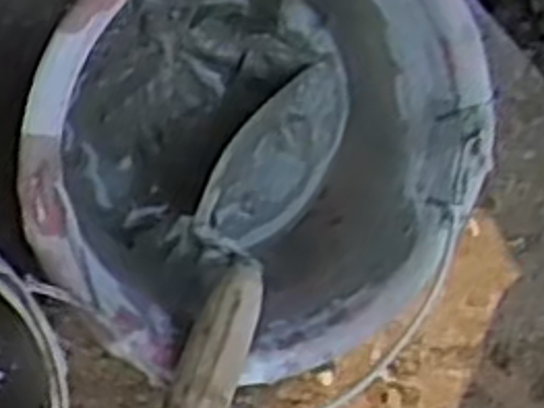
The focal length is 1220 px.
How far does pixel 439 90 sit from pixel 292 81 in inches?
3.86

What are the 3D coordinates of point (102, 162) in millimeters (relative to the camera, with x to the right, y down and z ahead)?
(-99, -24, 712)

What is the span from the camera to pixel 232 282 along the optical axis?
65.0cm

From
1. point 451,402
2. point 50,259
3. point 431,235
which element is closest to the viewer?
point 50,259

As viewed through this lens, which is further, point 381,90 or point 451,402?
point 451,402

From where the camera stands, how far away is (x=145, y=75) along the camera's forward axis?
2.332ft

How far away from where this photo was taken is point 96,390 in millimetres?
771

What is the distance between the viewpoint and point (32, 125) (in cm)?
57.6

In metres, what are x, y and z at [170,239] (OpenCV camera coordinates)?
(-0.061, 0.021, 0.734)

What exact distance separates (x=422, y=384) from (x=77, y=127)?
316 mm

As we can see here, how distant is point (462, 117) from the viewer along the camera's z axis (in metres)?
0.67

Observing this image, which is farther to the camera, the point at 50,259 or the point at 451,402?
the point at 451,402

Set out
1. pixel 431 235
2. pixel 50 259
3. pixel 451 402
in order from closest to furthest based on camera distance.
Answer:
1. pixel 50 259
2. pixel 431 235
3. pixel 451 402

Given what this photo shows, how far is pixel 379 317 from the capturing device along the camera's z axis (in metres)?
0.68

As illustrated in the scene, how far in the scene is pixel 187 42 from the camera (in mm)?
711

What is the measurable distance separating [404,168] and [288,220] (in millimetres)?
80

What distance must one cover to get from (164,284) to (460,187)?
0.17 metres

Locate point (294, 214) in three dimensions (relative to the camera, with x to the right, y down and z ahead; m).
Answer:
(0.013, 0.006, 0.736)

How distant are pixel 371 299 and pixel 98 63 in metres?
0.21

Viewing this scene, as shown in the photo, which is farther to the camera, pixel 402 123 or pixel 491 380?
pixel 491 380

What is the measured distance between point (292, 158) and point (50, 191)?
197 millimetres

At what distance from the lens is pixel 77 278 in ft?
1.98

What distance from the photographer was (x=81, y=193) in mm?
715
